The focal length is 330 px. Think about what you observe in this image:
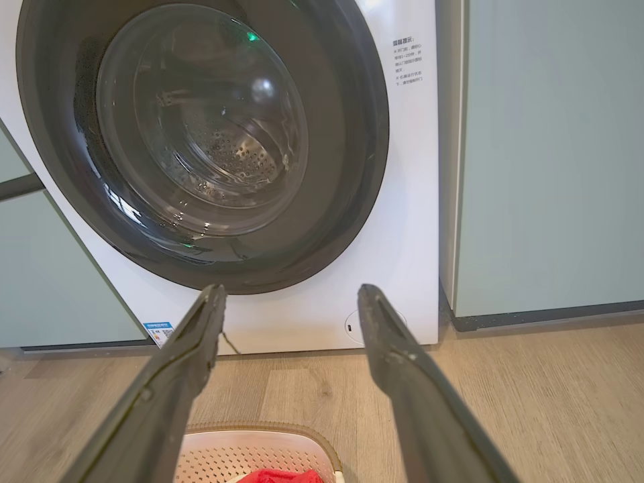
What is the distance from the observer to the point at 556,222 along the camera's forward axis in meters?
0.490

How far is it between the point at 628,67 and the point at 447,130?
0.662 feet

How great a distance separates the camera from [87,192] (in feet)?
1.486

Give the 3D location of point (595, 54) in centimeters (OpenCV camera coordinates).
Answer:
(30.2, -20.7, 38.0)

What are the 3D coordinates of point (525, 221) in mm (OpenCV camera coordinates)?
(284, -29, 491)

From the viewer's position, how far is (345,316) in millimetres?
592

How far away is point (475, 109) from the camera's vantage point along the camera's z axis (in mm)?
412

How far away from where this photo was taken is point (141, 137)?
44.9 cm

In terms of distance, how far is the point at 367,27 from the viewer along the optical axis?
333 mm

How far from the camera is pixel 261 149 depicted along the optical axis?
1.492ft

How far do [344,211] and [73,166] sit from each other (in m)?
0.387

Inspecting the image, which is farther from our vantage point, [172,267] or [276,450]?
[172,267]

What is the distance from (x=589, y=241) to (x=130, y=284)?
2.462 feet

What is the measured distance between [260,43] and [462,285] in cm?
45.9

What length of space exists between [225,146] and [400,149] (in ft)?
0.776

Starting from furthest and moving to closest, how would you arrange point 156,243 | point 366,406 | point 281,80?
point 366,406
point 156,243
point 281,80

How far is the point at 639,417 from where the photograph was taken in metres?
0.486

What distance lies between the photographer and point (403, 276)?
1.762ft

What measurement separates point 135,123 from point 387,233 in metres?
0.392

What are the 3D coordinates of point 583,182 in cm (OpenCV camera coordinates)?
(34.1, -7.8, 45.8)

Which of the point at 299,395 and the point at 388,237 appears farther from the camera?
the point at 299,395

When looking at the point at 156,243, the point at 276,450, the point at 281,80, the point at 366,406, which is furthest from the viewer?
the point at 366,406

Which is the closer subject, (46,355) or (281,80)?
(281,80)
